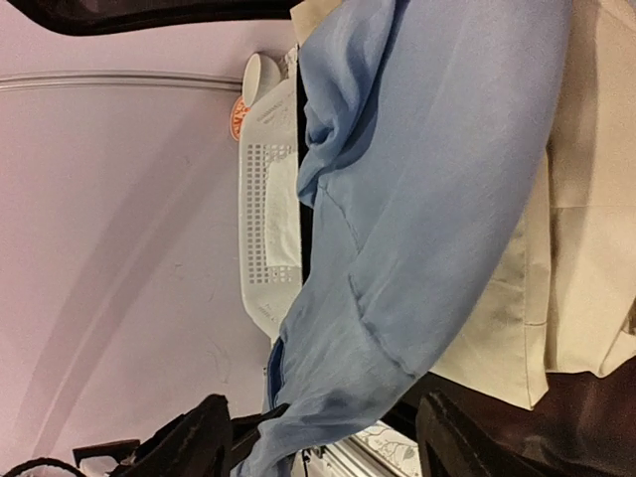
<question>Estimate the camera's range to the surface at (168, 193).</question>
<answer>72 centimeters or so.</answer>
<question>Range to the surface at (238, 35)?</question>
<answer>The depth is 56 centimeters.</answer>
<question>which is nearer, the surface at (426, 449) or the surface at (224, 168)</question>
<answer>Should be the surface at (426, 449).</answer>
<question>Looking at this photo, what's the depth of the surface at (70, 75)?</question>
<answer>About 56 centimeters from the camera.</answer>
